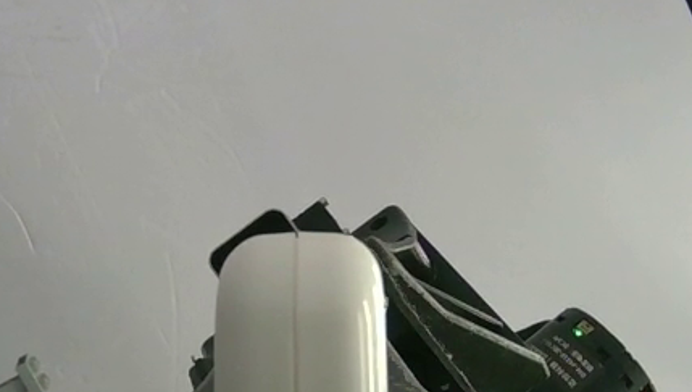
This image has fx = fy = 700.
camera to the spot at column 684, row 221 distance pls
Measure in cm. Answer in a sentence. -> The spot at column 684, row 221 is at a depth of 80.6 centimeters.
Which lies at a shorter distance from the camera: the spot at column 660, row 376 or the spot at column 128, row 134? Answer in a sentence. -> In the comparison between the spot at column 660, row 376 and the spot at column 128, row 134, the closer to the camera is the spot at column 128, row 134.
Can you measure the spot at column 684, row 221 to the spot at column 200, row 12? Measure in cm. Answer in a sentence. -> The straight-line distance between the spot at column 684, row 221 and the spot at column 200, row 12 is 58.2 centimeters.
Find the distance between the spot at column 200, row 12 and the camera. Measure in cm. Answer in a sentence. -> Along the camera's viewing axis, the spot at column 200, row 12 is 70.5 centimeters out.
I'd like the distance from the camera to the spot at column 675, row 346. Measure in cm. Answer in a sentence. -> The spot at column 675, row 346 sits 79.2 centimeters from the camera.
